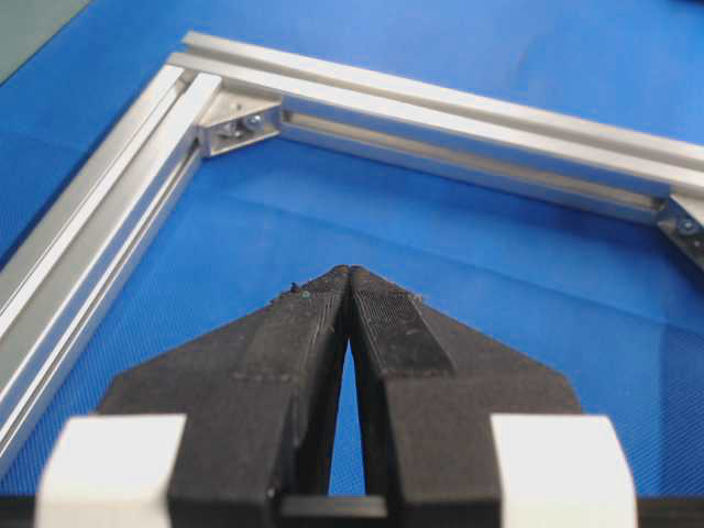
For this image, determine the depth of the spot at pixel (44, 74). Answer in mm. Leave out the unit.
351
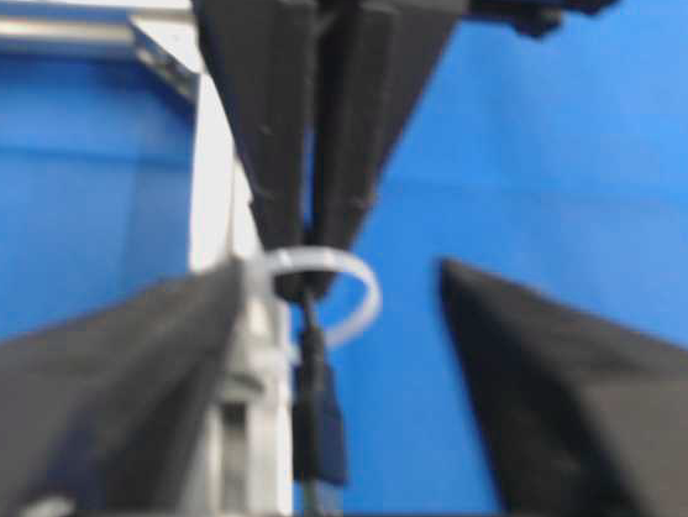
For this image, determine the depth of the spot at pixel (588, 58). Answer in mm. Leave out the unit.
367
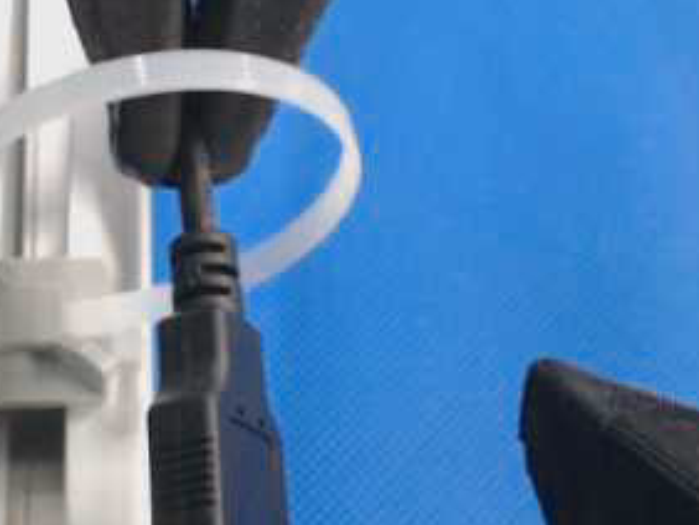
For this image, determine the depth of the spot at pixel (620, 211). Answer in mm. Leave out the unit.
251
